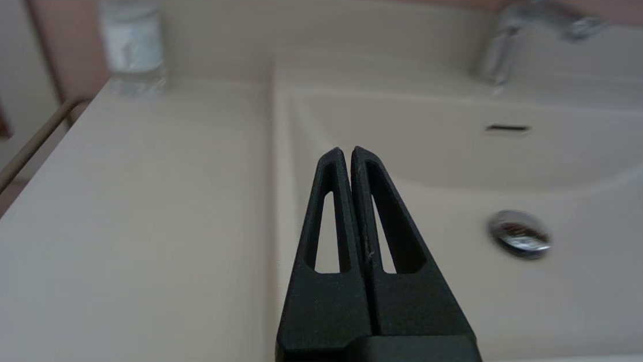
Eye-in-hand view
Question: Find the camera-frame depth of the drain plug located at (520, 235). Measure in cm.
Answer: 44.9

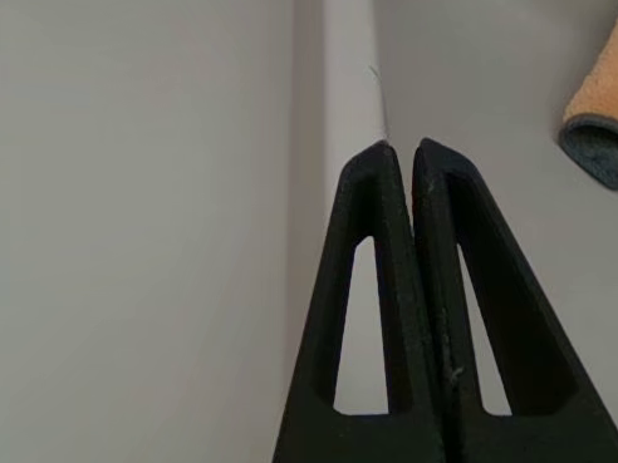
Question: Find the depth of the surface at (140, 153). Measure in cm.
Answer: 27.7

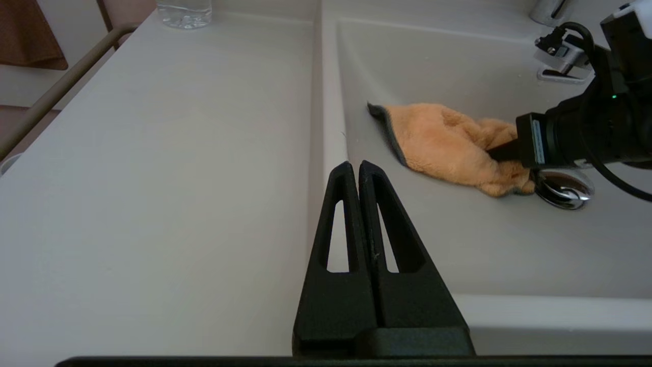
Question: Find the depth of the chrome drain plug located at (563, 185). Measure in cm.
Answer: 37.8

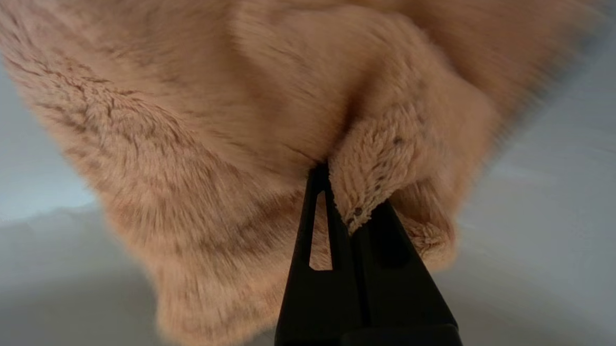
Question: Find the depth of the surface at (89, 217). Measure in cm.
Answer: 15.9

